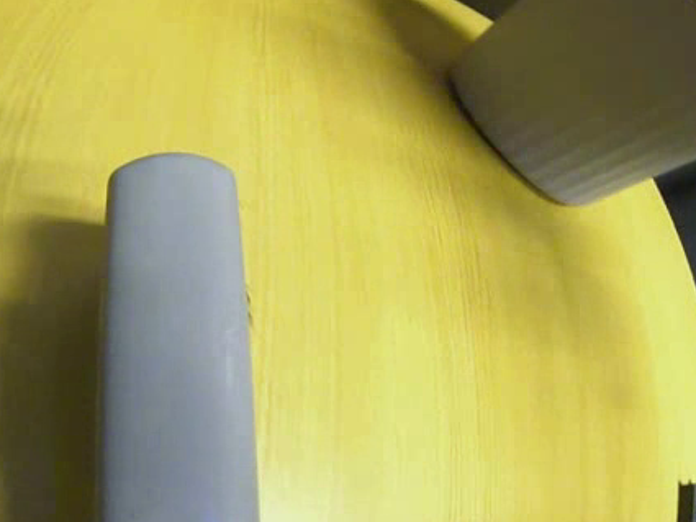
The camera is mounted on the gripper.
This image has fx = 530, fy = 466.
Query: I want the one farther from the camera, the spot at (x=18, y=69) or the spot at (x=567, y=193).
Result: spot at (x=567, y=193)
Query: distance from camera to the spot at (x=133, y=81), in millimeters?
Result: 247
Query: The spot at (x=133, y=81) is how far from the spot at (x=567, y=193), in millimeters?
Result: 339
Query: Is the spot at (x=0, y=434) less than 300 millimetres from the camera?
Result: Yep.
Query: Estimate the distance between the camera and the spot at (x=33, y=207). I need it in millimeters.
Result: 185
Query: Is the spot at (x=464, y=334) less than 690 millimetres from the camera?
Result: Yep.
Query: Guess how far the spot at (x=508, y=226) is from the lens. I need it in millimeters.
Result: 373
Query: So how far is the spot at (x=18, y=69) from the spot at (x=33, y=207), in millimeters?
Result: 100
